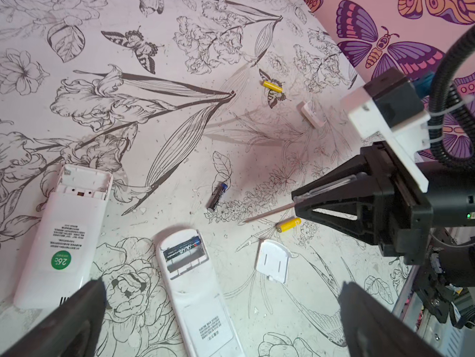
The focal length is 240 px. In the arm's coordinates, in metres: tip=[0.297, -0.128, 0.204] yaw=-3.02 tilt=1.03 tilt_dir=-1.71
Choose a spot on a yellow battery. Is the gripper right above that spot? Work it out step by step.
Yellow battery: at (285, 225)
Going straight down, the gripper lands at: (143, 303)
Gap right in the picture: about 0.189 m
Gap up in the picture: about 0.093 m
Picture right, in the arm's axes = (cos(yaw), sin(yaw)) = (cos(-3.02), sin(-3.02)) = (-0.993, -0.121)
Picture up, in the arm's axes = (-sin(yaw), cos(yaw)) = (0.121, -0.993)
Move = gap right * picture right + gap up * picture up = 0.189 * (-0.993, -0.121) + 0.093 * (0.121, -0.993) = (-0.176, -0.115) m
Goal = tip + move = (0.297, -0.128) + (-0.176, -0.115) = (0.121, -0.243) m
Length of the move = sqrt((-0.176)^2 + (-0.115)^2) = 0.210 m
Lined up (within 0.02 m)? 0.210 >= 0.02, so no
